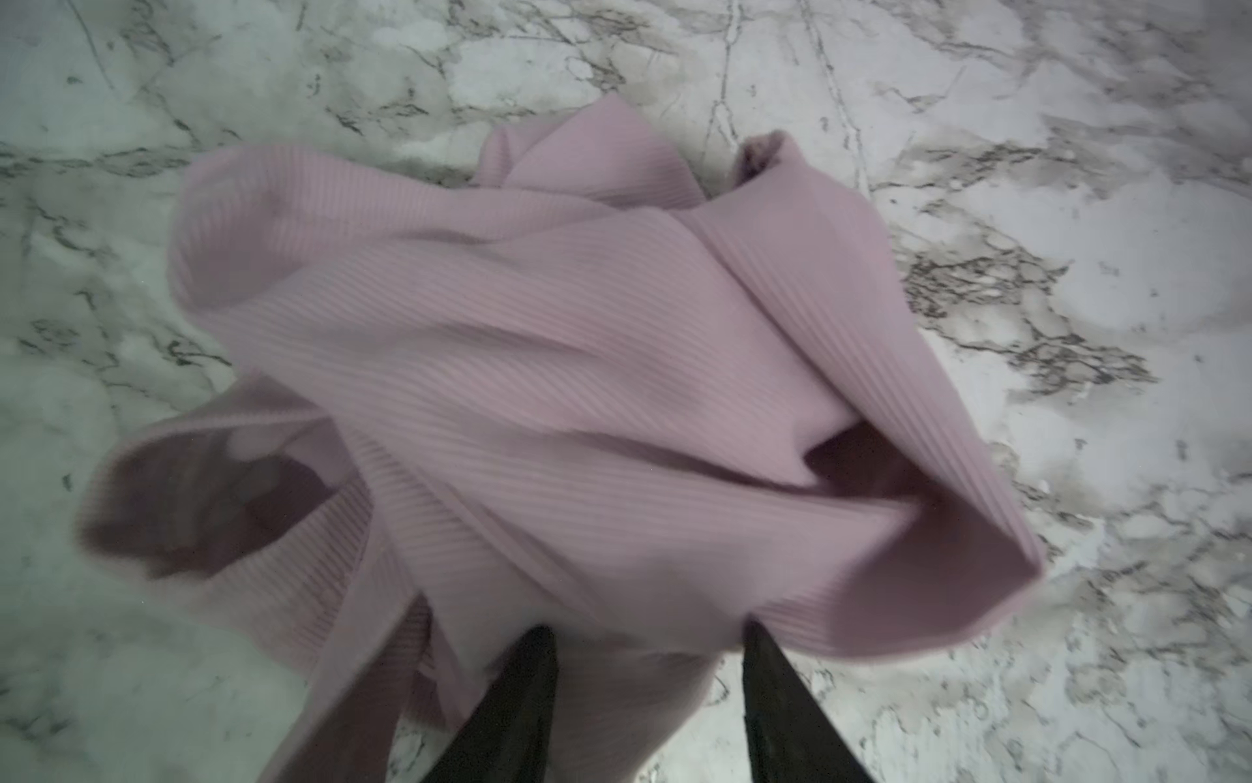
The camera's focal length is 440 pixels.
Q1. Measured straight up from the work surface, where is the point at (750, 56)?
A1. 0.00 metres

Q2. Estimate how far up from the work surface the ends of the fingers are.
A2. 0.05 metres

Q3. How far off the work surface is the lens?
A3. 0.15 metres

